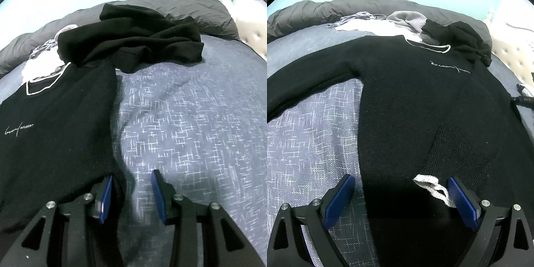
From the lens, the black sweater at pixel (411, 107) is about 0.152 meters away.
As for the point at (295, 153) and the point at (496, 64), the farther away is the point at (496, 64).
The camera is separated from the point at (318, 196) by 0.083 meters.
